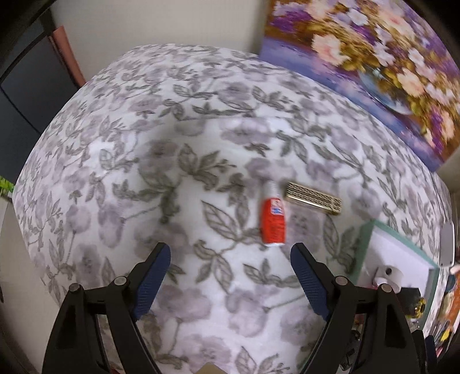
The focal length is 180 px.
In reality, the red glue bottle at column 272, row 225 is 0.026 meters wide.
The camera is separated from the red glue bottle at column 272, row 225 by 0.186 meters.
